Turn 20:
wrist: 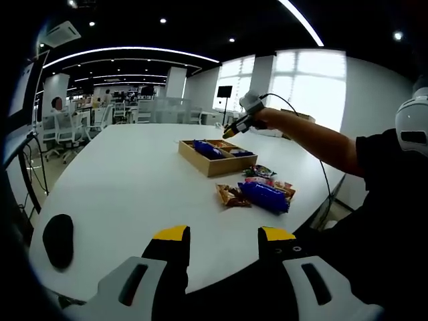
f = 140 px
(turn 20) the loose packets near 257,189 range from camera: 0.278 m
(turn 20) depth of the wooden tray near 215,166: 0.372 m
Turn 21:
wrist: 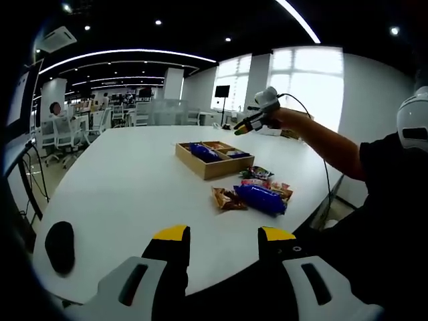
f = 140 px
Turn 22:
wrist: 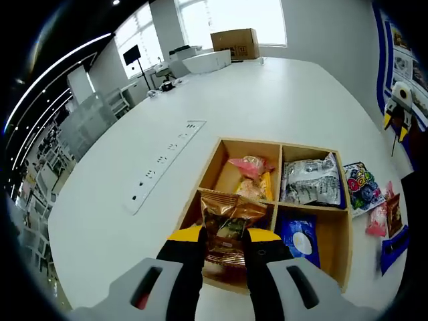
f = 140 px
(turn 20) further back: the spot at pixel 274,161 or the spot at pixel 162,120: The spot at pixel 162,120
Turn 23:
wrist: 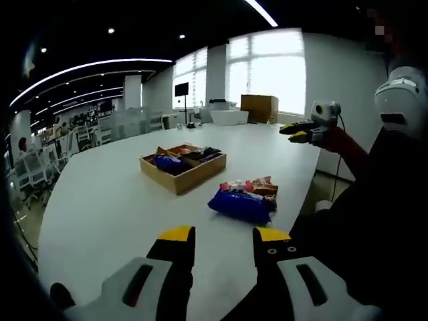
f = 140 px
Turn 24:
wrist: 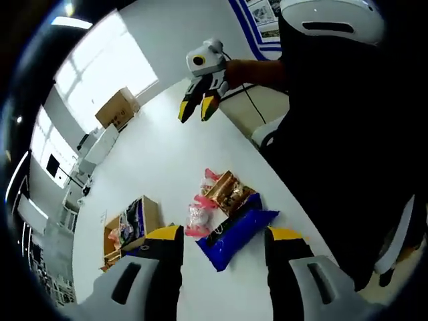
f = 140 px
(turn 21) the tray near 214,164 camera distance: 0.372 m
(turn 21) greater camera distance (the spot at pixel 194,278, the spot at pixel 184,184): The spot at pixel 184,184
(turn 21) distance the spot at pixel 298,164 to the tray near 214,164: 0.468 m
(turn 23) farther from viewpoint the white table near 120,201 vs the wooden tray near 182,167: The wooden tray
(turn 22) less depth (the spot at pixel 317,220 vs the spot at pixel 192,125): The spot at pixel 317,220
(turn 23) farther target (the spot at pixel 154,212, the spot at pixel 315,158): The spot at pixel 315,158
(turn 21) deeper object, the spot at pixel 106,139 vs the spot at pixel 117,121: The spot at pixel 117,121
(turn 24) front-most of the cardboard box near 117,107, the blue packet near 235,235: The blue packet
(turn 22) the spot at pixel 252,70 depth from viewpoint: 0.738 m
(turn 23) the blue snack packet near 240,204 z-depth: 0.235 m
